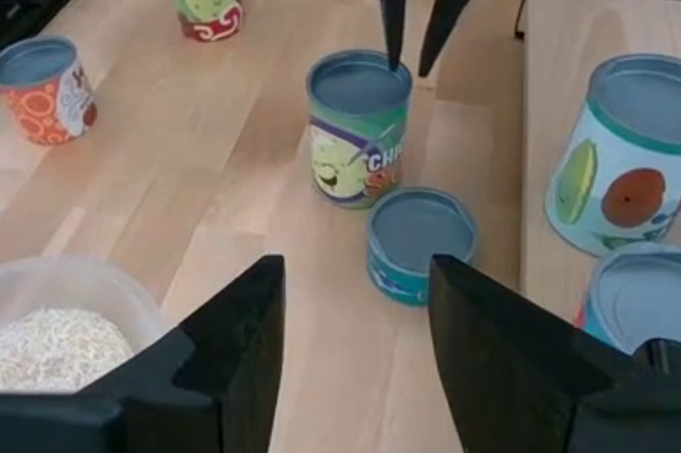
Prompt: If the orange can @ (x=36, y=73) should be pushed toward the small teal can @ (x=420, y=224), do the fingers go on its left or right side in the camera image?
Response: Left

Prompt: In image coordinates where x increases rightward, what sign, positive or negative, does the horizontal displacement from the orange can @ (x=36, y=73) to the small teal can @ (x=420, y=224) have?
Response: Positive

Prompt: If a scanner read this picture from top to bottom, which of the orange can @ (x=36, y=73) or the small teal can @ (x=420, y=224) would get scanned first?
Response: The orange can

Prompt: Which of the orange can @ (x=36, y=73) or the small teal can @ (x=420, y=224) sits with a smaller gap to the image's lower border?
Response: The small teal can

